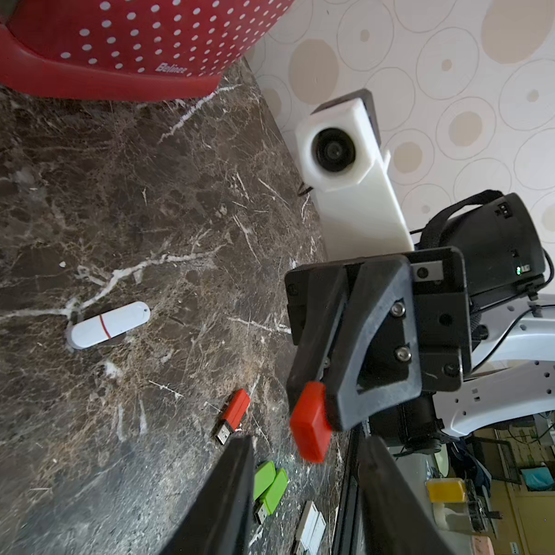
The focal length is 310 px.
> Holding the gripper still, which way must the red usb drive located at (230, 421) be shifted, right or left as the camera sees it, to end up at the gripper?
(A) left
(B) right
(B) right
> Sorting items by how far they are from the camera, farthest first, does the red cap located at (310, 426) come after the red usb drive?
(A) yes
(B) no
(A) yes
> For an observer way out past the red usb drive and the red cap located at (310, 426), facing the camera, which would be the foreground object, the red usb drive or the red cap located at (310, 426)?
(A) the red usb drive
(B) the red cap
(A) the red usb drive
